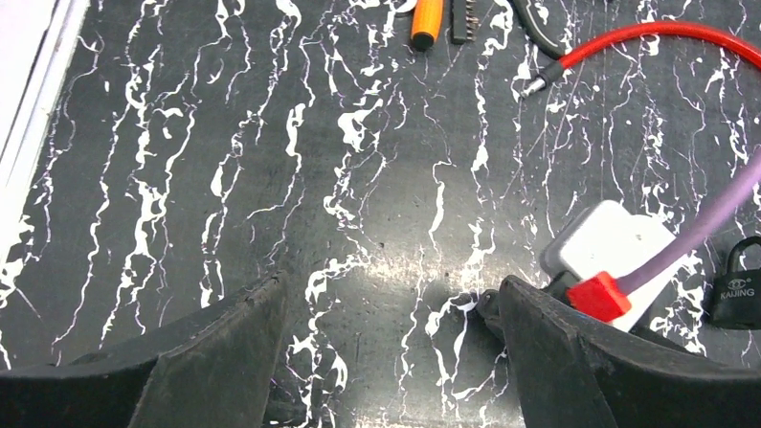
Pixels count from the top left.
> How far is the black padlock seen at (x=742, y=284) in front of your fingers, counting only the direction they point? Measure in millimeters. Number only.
123
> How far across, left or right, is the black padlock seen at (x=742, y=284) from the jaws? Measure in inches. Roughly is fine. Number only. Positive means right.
+13
